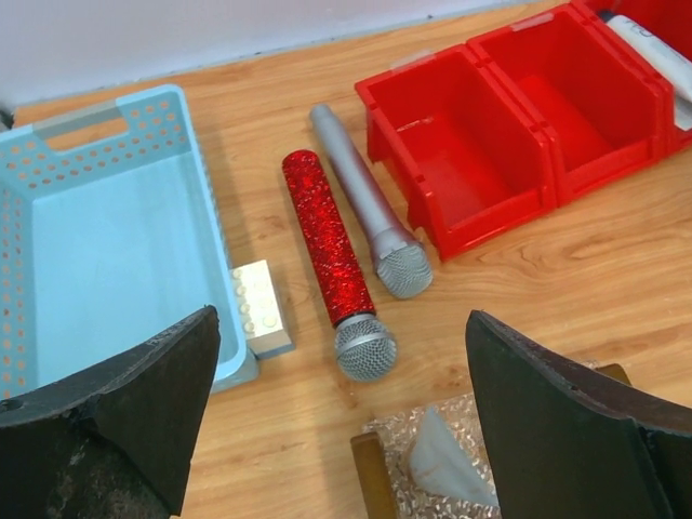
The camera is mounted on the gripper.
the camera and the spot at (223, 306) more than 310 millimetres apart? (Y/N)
Y

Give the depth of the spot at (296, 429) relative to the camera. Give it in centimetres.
Around 38.2 centimetres.

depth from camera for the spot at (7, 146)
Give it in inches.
Roughly 17.3 inches.

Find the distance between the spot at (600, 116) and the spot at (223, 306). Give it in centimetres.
Best guess: 42.3 centimetres.

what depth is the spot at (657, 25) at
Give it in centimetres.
Depth: 51.0 centimetres.

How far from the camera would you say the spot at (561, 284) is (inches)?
16.6 inches from the camera.

